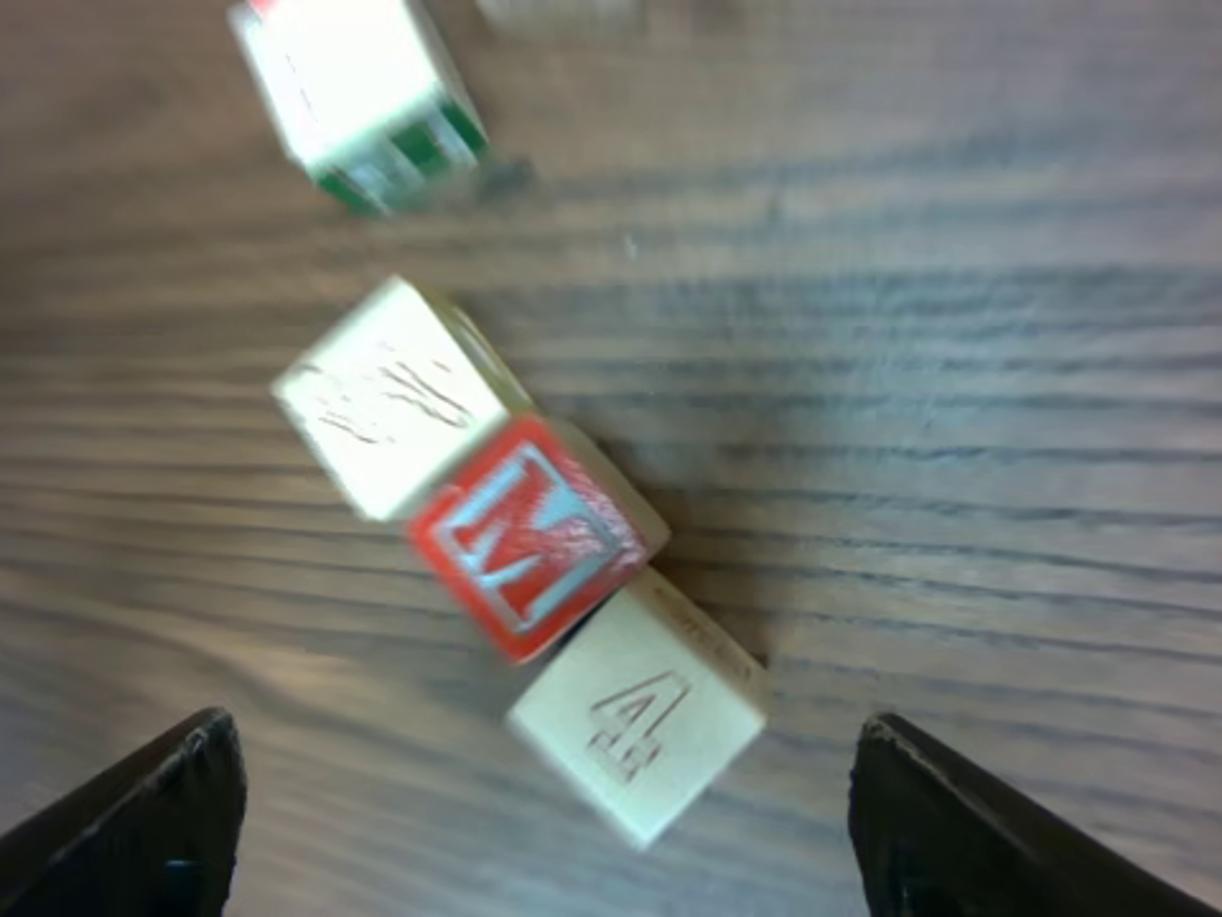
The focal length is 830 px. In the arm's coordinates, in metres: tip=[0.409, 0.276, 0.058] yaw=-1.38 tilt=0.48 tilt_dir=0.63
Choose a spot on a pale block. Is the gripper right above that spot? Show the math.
Pale block: pixel (400, 393)
Spot straight below the gripper: (592, 678)
Gap right in the picture ≈ -0.033 m
Gap up in the picture ≈ 0.045 m
Picture right, in the arm's axes = (cos(yaw), sin(yaw)) = (cos(-1.38), sin(-1.38)) = (0.190, -0.982)
Picture up, in the arm's axes = (-sin(yaw), cos(yaw)) = (0.982, 0.190)
Move = gap right · picture right + gap up · picture up = -0.033 · (0.190, -0.982) + 0.045 · (0.982, 0.190) = (0.038, 0.041) m
Target = tip + move = (0.409, 0.276) + (0.038, 0.041) = (0.447, 0.317) m
Length of the move = √(0.038² + 0.041²) = 0.056 m
Lined up (within 0.02 m)? 0.056 ≥ 0.02, so no
